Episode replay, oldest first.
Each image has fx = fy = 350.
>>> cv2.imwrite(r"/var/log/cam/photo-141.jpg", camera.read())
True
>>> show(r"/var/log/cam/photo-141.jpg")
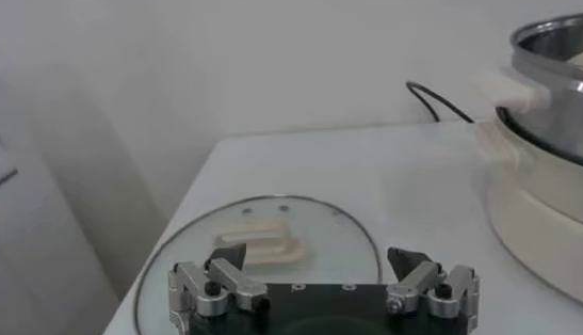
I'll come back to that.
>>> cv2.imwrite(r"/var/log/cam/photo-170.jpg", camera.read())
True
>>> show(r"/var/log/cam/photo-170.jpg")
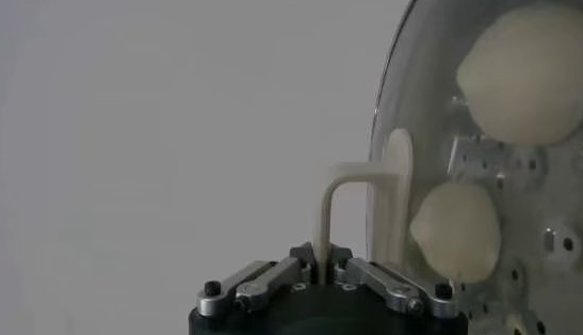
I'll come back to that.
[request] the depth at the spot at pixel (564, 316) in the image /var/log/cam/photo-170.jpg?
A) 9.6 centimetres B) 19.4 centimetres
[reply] B
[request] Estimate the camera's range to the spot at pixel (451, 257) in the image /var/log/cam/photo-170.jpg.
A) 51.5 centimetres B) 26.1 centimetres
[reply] B
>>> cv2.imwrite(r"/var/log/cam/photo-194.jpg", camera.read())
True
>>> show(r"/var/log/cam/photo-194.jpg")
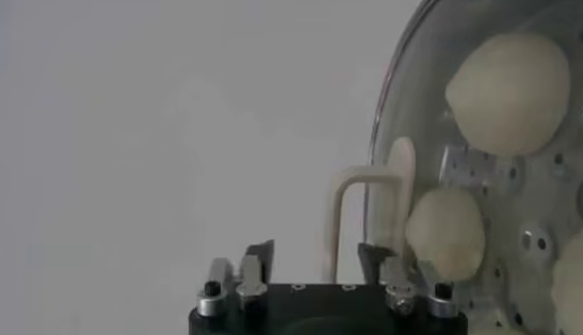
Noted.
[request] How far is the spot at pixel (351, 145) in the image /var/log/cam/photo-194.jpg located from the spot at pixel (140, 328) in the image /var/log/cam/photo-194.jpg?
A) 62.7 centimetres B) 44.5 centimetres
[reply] B
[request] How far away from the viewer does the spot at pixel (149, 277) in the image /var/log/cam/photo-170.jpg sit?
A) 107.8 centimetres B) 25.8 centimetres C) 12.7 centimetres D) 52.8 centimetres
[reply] D
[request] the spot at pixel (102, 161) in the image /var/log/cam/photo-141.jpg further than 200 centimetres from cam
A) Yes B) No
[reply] B
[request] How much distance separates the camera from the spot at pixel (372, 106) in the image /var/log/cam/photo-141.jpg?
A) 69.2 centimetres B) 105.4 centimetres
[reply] A
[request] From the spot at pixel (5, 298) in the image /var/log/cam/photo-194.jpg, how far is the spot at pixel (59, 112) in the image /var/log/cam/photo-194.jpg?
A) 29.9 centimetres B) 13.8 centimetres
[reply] A
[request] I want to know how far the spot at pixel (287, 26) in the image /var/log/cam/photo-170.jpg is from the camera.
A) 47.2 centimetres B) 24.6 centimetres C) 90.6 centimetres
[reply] A
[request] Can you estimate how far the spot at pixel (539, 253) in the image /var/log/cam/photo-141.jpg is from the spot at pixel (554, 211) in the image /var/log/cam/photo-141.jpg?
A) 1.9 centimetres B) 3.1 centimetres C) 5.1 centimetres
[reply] C
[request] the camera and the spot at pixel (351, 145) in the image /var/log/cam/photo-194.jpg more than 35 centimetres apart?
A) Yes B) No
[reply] A
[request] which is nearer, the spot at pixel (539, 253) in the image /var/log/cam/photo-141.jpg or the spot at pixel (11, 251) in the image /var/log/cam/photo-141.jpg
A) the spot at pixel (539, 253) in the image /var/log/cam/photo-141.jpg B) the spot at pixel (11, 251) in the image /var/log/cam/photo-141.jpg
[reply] A
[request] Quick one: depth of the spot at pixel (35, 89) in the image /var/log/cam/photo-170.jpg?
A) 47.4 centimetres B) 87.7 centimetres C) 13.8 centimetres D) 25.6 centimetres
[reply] A
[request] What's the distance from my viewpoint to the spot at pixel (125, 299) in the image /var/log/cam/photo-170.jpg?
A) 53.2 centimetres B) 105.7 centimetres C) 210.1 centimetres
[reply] A
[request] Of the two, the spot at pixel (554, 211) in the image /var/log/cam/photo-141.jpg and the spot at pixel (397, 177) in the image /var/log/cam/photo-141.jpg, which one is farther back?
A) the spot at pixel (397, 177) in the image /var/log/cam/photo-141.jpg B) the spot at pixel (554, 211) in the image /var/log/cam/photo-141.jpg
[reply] A
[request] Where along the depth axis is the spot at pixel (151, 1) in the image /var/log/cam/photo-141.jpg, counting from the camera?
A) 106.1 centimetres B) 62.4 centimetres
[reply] B
